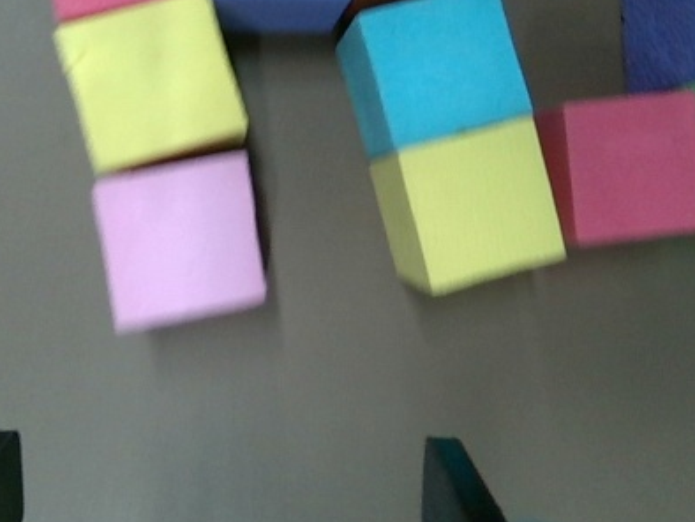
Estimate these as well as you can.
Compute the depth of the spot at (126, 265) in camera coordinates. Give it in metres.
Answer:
0.268
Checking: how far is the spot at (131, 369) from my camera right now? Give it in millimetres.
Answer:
330
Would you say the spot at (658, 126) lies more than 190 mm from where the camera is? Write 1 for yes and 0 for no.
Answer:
1
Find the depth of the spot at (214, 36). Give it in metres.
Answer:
0.268
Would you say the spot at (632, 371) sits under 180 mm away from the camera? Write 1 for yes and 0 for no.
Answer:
0
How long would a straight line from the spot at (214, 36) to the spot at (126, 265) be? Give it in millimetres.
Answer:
99
